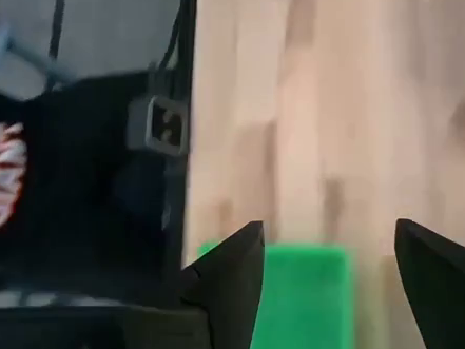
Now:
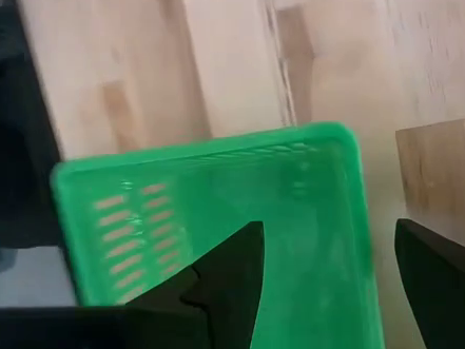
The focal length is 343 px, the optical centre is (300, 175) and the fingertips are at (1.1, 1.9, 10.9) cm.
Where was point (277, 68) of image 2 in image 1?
[321, 210]
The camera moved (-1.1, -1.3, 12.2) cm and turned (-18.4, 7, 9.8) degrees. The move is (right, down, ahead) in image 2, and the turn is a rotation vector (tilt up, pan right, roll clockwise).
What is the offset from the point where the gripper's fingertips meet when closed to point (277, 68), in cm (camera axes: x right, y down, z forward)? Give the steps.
In image 1: (321, 210)
Lens distortion: small
With the camera's turn undone = (321, 210) rotated by (18.4, -7, -9.8) degrees = (275, 98)
Disparity in y = 98 - 68 = 30 px
Pixels from centre = 98 - 175 = -77 px
Depth = (focal length * move down - pixels from centre * move ahead) / disparity = (343 * (-1.3) - (-77) * 12.2) / 30 = (-445.9 - (-939.4)) / 30 = 493.5 / 30 = 16.4 cm
Right of the camera = (x - centre x) * depth / focal length = (277 - 300) * 16.4 / 343 = -1.1 cm
Down from the camera = (y - centre y) * depth / focal length = (68 - 175) * 16.4 / 343 = -5.1 cm
From the fingertips = (right, down, depth) - fingertips = (-1.1, -5.1, 16.4) - (1.1, 1.9, 10.9) = (-2.2, -7.0, 5.5) cm
If I closed now, would that point be between the fingertips? no
